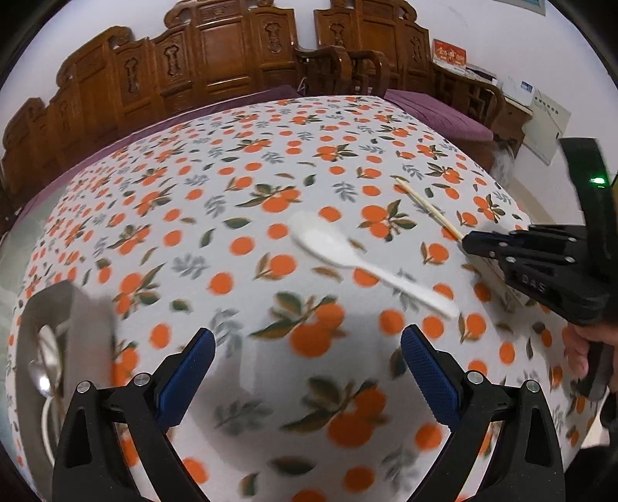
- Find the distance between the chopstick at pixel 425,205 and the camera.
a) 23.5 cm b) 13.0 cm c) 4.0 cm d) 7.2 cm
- a
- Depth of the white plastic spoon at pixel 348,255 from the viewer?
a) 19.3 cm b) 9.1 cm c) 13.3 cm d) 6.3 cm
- a
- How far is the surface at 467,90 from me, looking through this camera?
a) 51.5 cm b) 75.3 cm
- b
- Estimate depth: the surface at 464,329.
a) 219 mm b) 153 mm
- b
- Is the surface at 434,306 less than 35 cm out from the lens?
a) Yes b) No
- a
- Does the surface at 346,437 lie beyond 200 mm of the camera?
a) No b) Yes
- a
